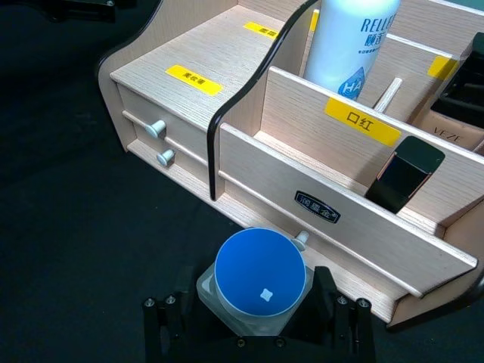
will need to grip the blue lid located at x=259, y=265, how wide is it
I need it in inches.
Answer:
2.2 inches
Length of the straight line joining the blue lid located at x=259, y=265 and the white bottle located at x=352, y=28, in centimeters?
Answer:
15.2 centimeters
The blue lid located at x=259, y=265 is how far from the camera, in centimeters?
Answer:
18.9 centimeters
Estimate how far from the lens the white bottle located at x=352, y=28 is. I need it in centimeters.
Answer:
17.0 centimeters
